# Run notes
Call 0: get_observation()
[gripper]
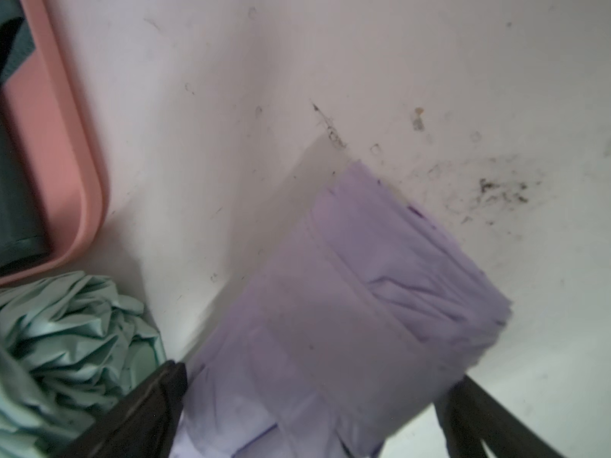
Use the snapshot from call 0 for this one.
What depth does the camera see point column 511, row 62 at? 8.9 centimetres
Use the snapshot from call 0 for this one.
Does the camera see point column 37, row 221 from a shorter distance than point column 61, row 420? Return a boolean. false
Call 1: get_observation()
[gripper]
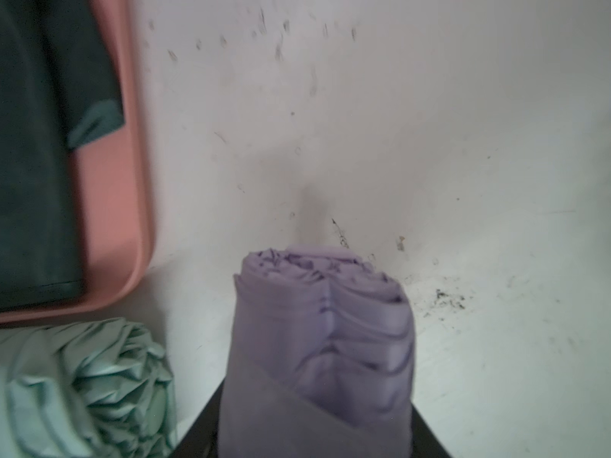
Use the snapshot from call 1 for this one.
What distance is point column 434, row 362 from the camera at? 14.4 centimetres
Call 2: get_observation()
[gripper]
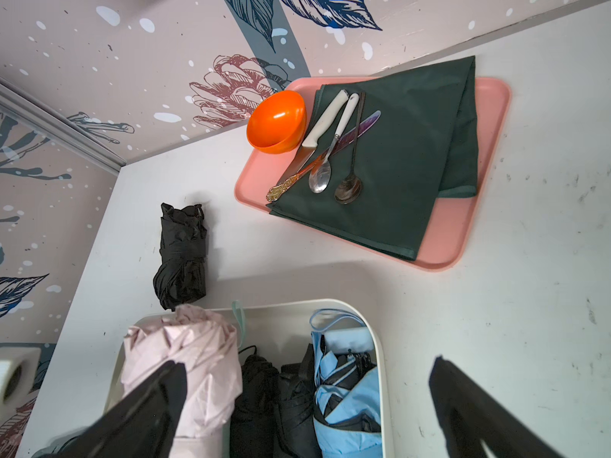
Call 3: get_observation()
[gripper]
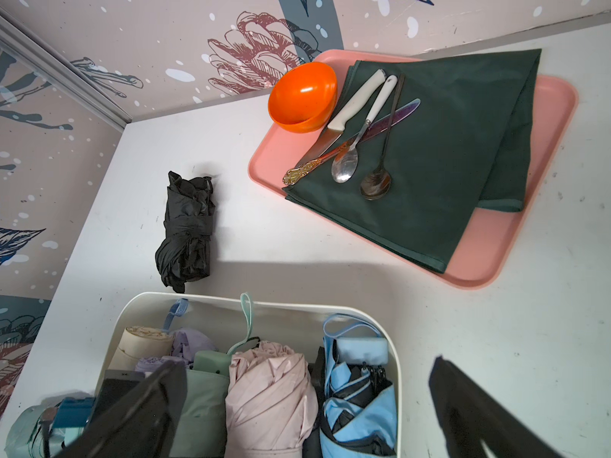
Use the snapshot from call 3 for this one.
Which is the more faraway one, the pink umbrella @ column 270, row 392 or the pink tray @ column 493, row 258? the pink tray
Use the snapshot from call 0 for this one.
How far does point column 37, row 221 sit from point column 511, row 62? 22.2 centimetres
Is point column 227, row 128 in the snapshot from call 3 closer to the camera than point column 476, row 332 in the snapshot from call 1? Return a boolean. false
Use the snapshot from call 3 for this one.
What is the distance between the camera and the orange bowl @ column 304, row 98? 41.8 centimetres
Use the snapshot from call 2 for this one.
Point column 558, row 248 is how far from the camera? 26.7 centimetres
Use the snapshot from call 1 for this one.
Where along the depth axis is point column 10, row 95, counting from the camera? 15.4 centimetres
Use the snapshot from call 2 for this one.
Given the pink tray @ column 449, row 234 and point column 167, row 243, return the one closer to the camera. the pink tray @ column 449, row 234
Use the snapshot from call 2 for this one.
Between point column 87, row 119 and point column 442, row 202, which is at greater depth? point column 87, row 119
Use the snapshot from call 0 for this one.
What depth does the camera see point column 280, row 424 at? 7.8 centimetres
